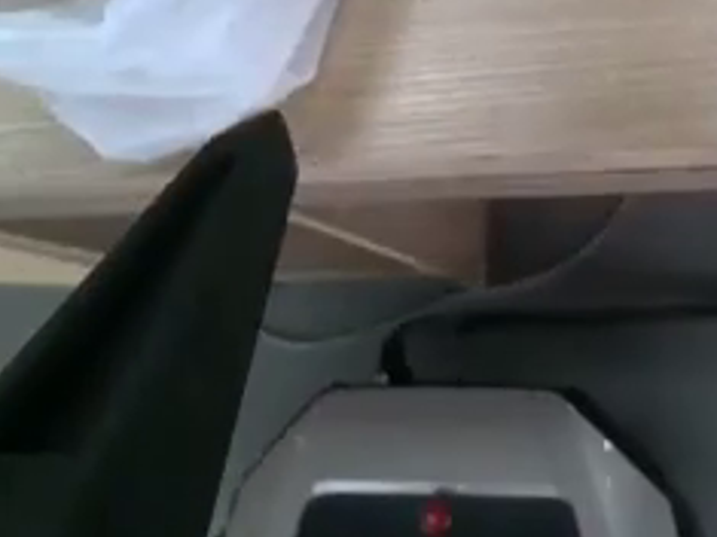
[request] I'd like the distance from the camera to the point at x=312, y=132.
[reply] About 0.488 m.
[request] I'd like the distance from the camera to the point at x=428, y=236.
[reply] About 1.022 m.
[request] I'd like the distance from the camera to the point at x=504, y=288.
[reply] About 1.181 m.
